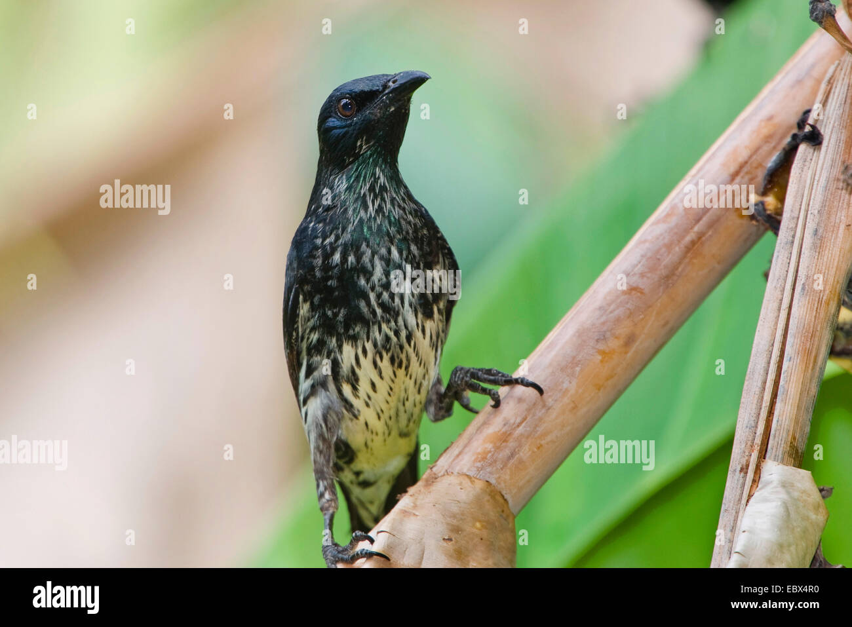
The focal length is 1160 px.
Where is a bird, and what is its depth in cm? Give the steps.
Position in the image: (371, 312)
Endpoints: (367, 77), (371, 555)
Span in pixels = √((371 - 367)² + (555 - 77)²) = 478 px
Physical span ≈ 15.0 cm
Distance = focal length · physical span / span in pixels = 1160 · 15.0 / 478 = 36.4 cm
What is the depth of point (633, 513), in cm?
36.2
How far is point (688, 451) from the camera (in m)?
0.356
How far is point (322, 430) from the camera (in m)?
0.367
